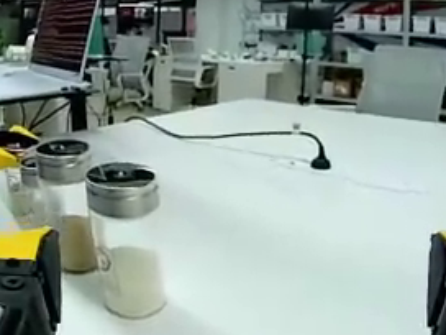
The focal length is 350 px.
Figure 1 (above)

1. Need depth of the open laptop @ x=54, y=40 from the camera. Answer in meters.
0.789 m.
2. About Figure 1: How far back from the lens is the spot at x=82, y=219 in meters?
0.310 m.
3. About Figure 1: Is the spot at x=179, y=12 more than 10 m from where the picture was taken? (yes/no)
No.
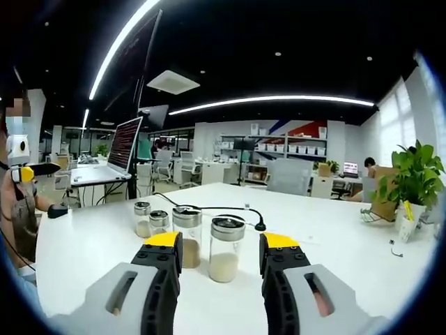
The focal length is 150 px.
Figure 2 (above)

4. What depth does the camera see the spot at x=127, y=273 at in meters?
0.044 m.
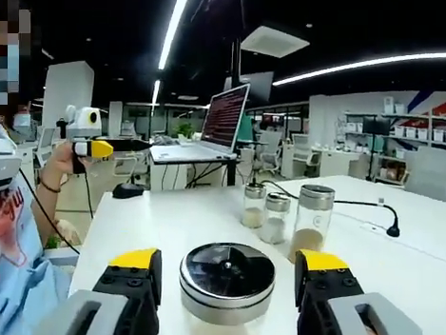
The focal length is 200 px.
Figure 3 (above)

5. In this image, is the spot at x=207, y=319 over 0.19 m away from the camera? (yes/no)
No.
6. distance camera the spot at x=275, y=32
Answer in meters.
2.452 m.
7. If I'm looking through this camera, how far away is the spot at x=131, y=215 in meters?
0.431 m.
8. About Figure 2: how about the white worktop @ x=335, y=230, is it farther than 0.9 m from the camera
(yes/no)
No.
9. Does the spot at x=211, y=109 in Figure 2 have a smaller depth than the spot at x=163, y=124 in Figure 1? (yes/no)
No.
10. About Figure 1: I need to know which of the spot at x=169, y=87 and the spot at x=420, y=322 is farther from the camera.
The spot at x=169, y=87.
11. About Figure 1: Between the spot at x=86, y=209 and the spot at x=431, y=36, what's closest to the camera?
The spot at x=86, y=209.
